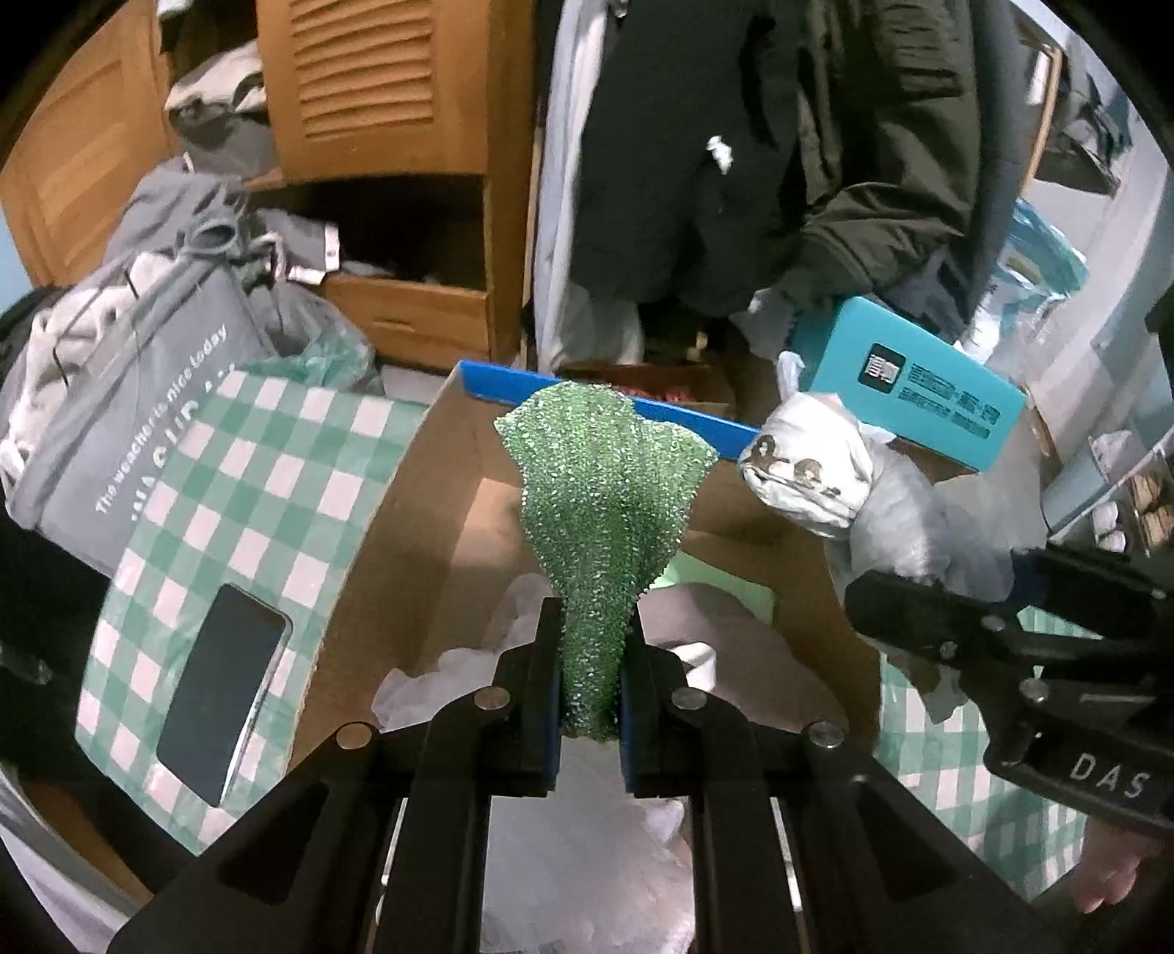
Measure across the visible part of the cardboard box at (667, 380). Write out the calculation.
Physical size ≈ 24.2 cm
Edge pixels: (591, 362), (734, 396)
Size in pixels = √((734 - 591)² + (396 - 362)²) = 147 px
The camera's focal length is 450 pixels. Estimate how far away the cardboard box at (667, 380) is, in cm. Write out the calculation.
Distance from the camera = focal length × physical size / size in pixels = 450 × 24.2 / 147 = 74.1 cm
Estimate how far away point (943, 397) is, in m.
0.41
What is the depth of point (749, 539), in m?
0.30
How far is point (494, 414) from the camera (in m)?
0.25
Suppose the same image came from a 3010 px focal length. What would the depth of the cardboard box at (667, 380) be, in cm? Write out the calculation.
Distance from the camera = focal length × physical size / size in pixels = 3010 × 24.2 / 147 = 495.5 cm
